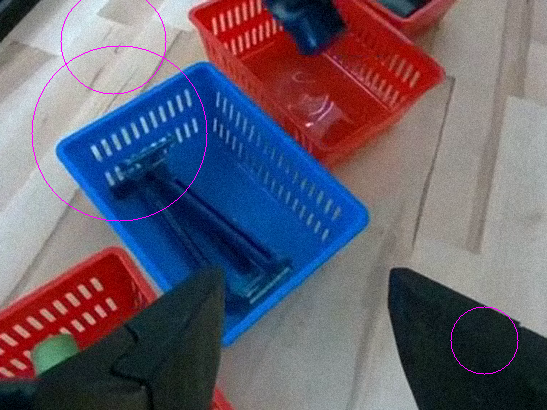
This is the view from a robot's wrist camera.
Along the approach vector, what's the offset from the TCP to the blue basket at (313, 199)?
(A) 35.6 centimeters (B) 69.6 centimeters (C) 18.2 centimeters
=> C
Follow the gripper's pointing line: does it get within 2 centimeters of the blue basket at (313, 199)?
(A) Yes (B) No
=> B
